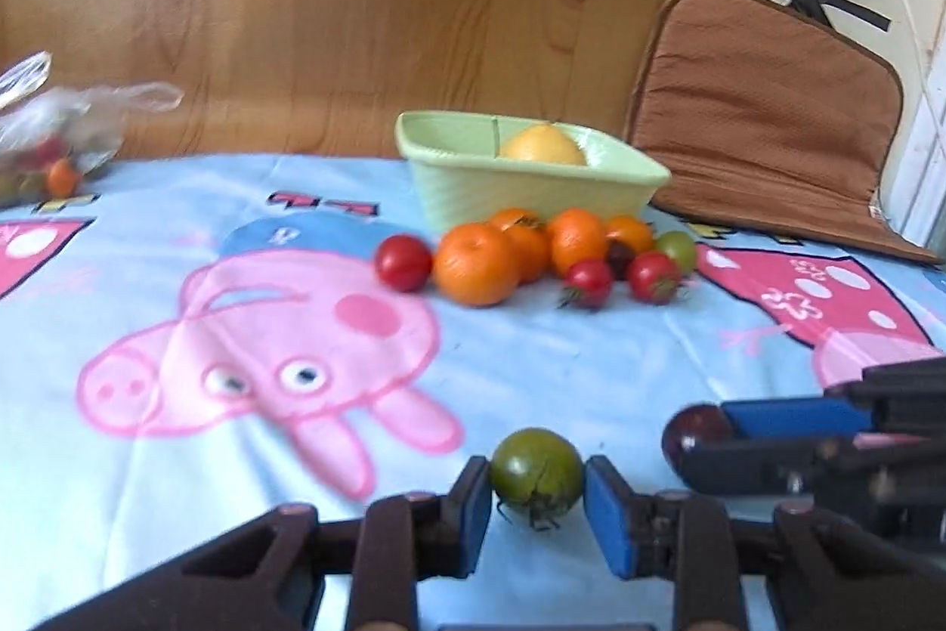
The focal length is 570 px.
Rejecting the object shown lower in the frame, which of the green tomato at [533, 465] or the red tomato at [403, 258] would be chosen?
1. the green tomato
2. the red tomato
2.
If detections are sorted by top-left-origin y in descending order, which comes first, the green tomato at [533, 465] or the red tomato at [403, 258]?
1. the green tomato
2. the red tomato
1.
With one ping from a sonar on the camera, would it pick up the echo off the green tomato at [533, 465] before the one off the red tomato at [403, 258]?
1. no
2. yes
2.
